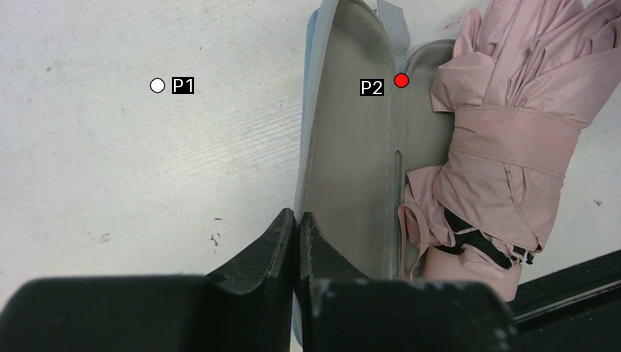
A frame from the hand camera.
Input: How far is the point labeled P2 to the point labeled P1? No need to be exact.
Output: It's about 17 cm.
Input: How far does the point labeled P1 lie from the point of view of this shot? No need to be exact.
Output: Somewhere near 23 cm.
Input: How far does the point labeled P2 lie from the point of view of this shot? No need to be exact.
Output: Approximately 21 cm.
